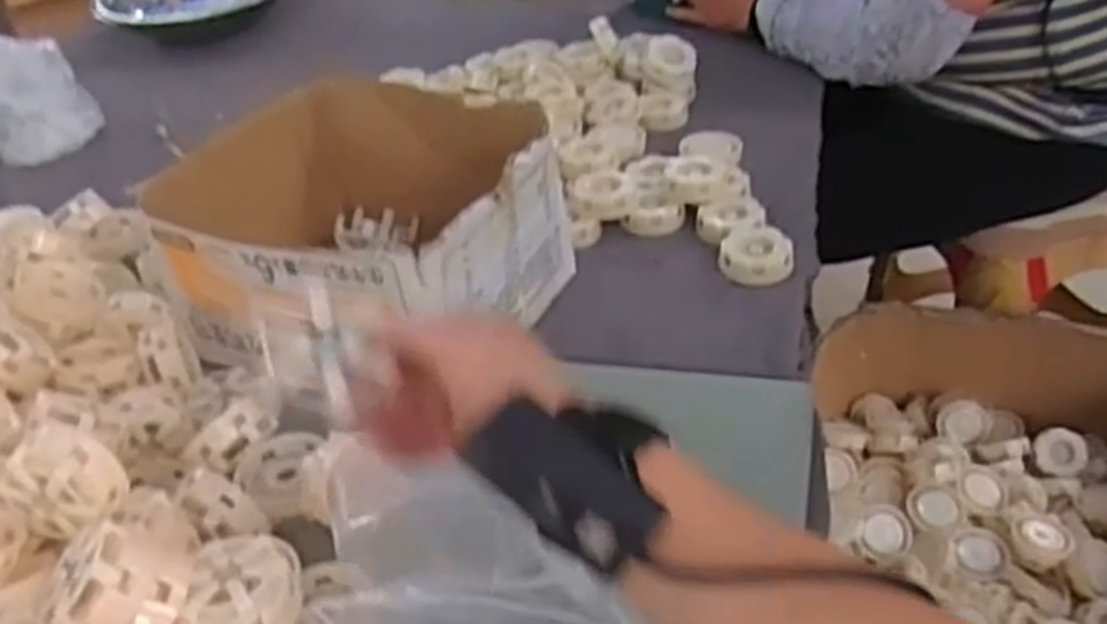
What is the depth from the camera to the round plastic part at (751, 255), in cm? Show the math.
Opposite edges: (718, 256), (794, 256)
Real size across the view ≈ 6.7 cm
Size in the image = 794 − 718 = 76 px
Focal length ≈ 990 px
Distance = focal length × real size ÷ size in the image = 990 × 6.7 ÷ 76 = 87.3 cm
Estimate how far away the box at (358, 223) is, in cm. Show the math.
Opposite edges: (150, 234), (558, 174)
Real size across the view ≈ 34.3 cm
Size in the image = √((558 − 150)² + (234 − 174)²) = 412 px
Distance = focal length × real size ÷ size in the image = 990 × 34.3 ÷ 412 = 82.4 cm
